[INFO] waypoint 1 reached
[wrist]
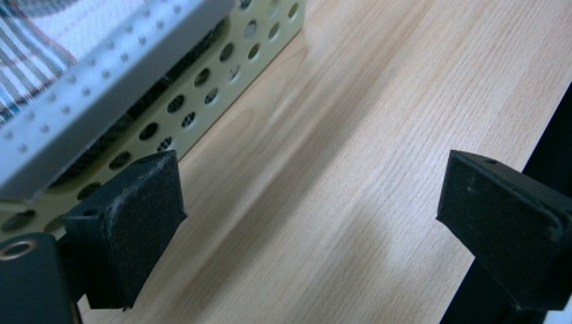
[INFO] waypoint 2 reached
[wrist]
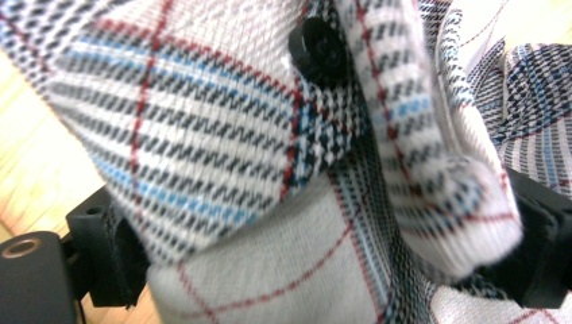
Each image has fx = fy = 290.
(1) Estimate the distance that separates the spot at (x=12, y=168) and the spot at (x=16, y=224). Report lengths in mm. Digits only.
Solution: 30
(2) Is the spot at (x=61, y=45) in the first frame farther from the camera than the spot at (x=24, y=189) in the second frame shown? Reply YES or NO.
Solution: NO
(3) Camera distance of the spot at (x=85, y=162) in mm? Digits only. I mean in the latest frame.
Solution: 152
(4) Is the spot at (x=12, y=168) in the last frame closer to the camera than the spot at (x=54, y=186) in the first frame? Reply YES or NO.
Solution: NO
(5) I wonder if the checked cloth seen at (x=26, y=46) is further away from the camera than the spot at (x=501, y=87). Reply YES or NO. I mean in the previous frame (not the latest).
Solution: NO
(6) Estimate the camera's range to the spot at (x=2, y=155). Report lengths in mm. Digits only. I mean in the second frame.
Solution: 153
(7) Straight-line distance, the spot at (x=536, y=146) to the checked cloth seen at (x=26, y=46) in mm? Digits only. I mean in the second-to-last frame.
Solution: 216
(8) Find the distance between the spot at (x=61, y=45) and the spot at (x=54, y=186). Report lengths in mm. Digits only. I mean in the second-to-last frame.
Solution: 45
